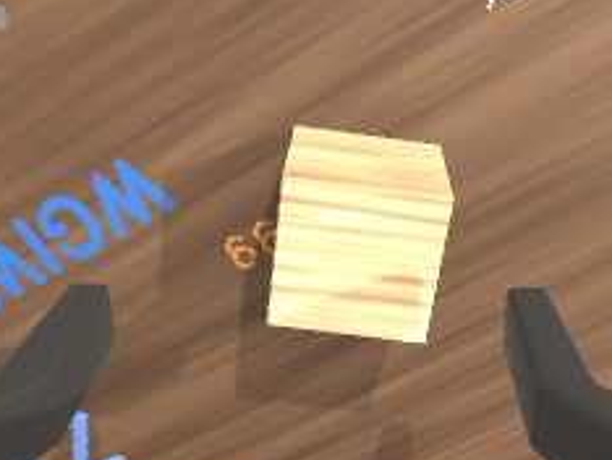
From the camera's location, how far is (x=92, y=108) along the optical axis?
0.173 m

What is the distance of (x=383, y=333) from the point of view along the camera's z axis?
0.510 ft

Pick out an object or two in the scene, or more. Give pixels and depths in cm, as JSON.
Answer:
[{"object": "block", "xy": [359, 236], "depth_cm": 14.7}]

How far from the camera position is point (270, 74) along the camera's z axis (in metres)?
0.168

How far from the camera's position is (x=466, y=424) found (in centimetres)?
20.1

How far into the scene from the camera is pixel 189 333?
7.66 inches

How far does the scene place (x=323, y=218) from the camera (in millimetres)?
146

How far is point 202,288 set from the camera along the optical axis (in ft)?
0.621

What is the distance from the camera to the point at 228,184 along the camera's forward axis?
0.178 m
